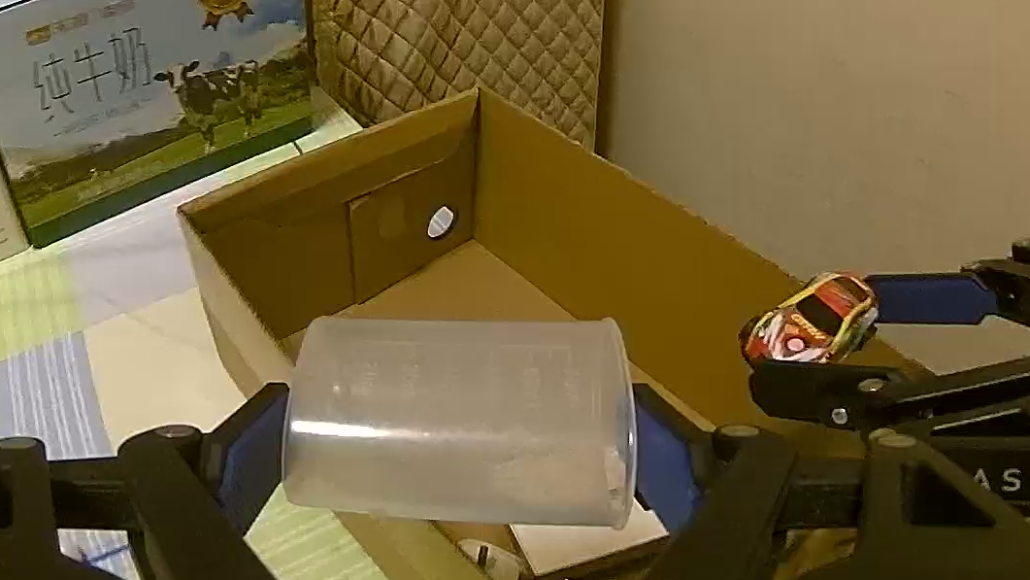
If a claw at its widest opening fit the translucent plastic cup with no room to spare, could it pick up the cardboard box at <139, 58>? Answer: no
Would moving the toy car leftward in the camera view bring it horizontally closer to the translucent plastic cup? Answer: yes
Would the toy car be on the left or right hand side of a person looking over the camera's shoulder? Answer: right
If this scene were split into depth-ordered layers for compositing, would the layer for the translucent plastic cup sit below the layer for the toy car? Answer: no
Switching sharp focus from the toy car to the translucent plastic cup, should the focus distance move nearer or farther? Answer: nearer
